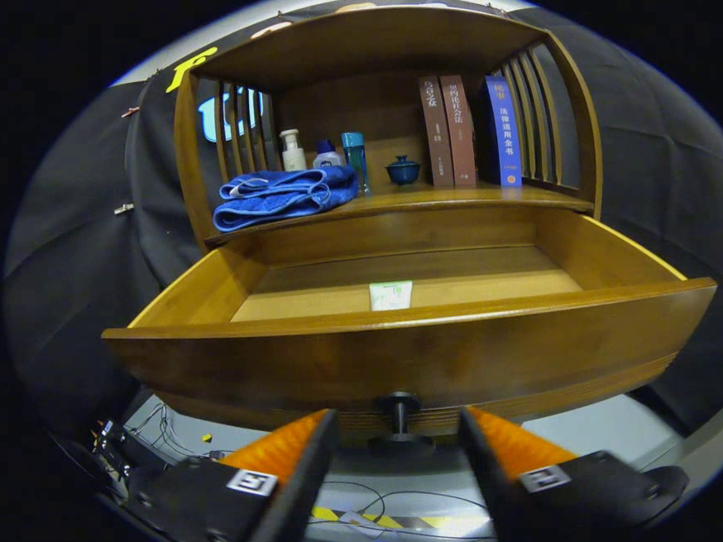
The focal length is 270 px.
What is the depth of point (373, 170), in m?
0.546
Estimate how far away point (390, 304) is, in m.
0.297
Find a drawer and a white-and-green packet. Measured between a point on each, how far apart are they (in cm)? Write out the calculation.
Drawer: at (409, 350), depth ≈ 11.6 cm
White-and-green packet: at (390, 294), depth ≈ 31.2 cm
Offset in the image plane ≈ 4.0 cm
Depth offset = 31.2 - 11.6 = 19.6 cm
Straight-line distance = √(offset in the image plane² + depth offset²) = √(4.0² + 19.6²) = 20.0 cm
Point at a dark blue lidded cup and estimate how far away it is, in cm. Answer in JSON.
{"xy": [403, 170], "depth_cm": 44.4}
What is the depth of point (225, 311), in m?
0.318
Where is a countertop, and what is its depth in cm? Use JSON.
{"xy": [442, 199], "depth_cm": 29.3}
